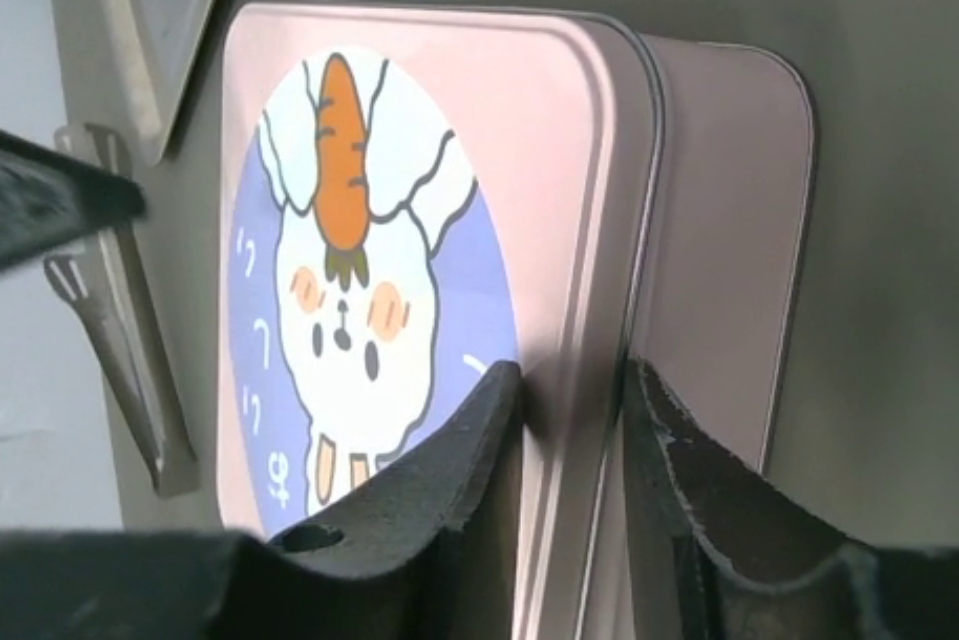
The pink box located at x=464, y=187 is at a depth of 16.2 centimeters.
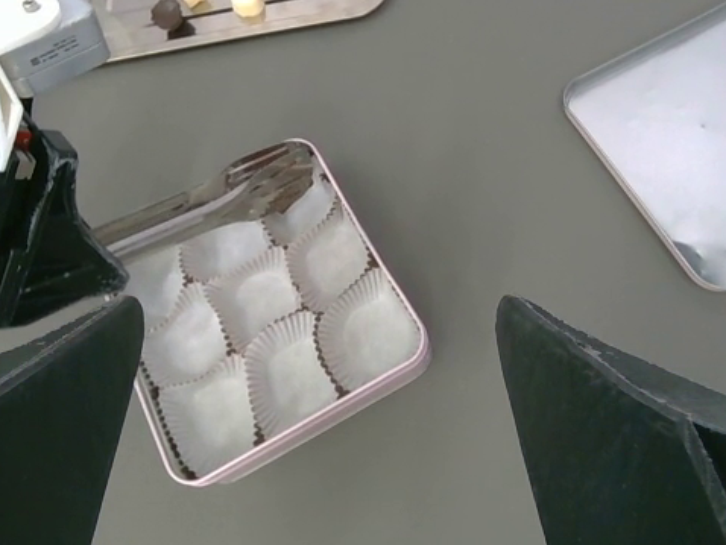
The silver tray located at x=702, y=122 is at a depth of 43.0 centimeters.
